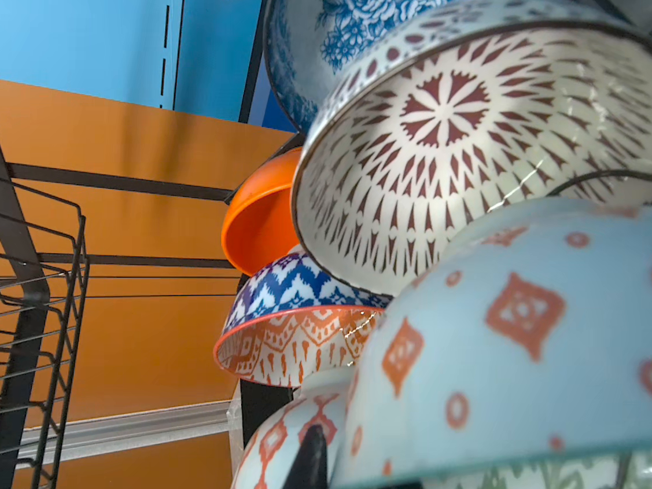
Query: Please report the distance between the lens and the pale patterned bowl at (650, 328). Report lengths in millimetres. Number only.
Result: 48
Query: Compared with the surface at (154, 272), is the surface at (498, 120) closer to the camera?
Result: Yes.
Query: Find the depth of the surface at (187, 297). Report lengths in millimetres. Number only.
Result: 587
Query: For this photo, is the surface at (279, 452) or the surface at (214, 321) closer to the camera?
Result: surface at (279, 452)
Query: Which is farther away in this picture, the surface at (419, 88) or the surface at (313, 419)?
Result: surface at (313, 419)
